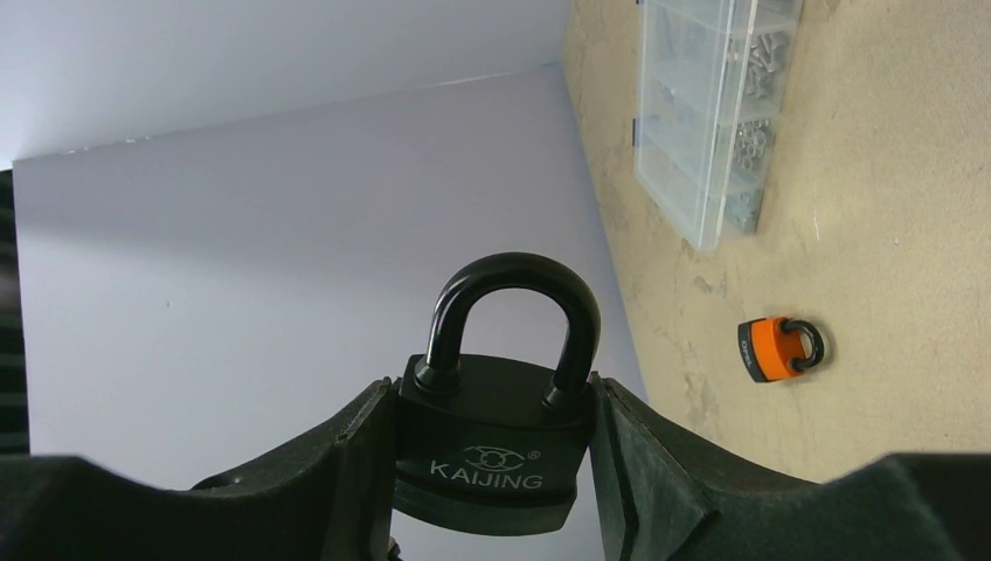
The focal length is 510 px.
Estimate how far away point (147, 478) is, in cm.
73.9
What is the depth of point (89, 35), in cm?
62.9
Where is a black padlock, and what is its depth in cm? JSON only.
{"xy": [489, 449], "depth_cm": 12.9}
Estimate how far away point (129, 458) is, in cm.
74.3
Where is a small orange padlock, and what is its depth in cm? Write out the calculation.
Position in the image: (771, 348)
Opposite edges: (776, 318), (787, 377)
Size in the image = √((787 - 776)² + (377 - 318)²) = 60 px
Physical size ≈ 4.1 cm
Distance = focal length · physical size / size in the image = 510 · 4.1 / 60 = 34.9 cm
